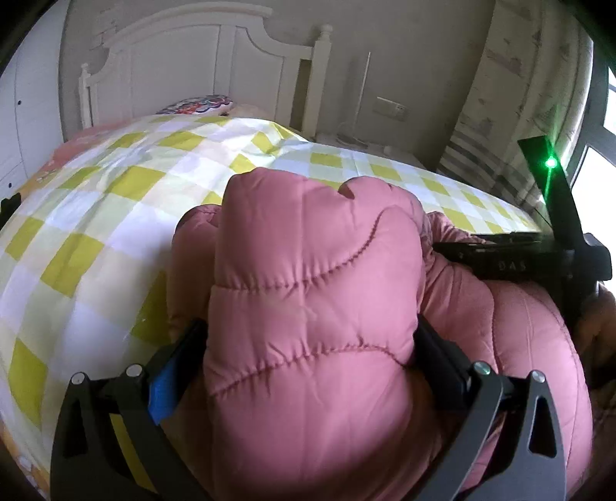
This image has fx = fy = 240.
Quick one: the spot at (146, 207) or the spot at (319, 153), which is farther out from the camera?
The spot at (319, 153)

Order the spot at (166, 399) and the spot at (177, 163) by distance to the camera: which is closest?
The spot at (166, 399)

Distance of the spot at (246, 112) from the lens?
Around 0.899 m

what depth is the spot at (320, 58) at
Around 0.812 m

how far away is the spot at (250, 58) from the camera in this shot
Around 0.814 m

